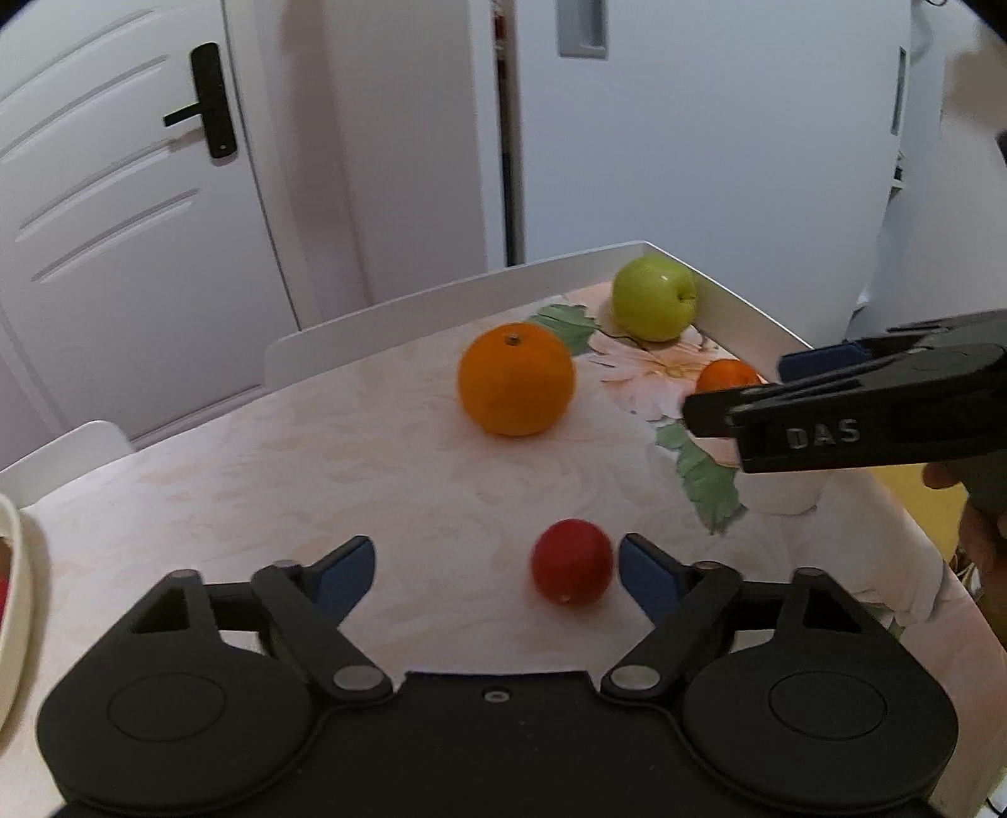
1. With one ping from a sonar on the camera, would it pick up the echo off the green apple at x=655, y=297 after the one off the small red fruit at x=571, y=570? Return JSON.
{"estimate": "yes"}
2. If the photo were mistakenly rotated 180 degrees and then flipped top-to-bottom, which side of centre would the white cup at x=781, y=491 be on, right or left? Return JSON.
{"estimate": "left"}
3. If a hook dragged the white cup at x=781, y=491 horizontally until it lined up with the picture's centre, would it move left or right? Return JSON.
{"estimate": "left"}
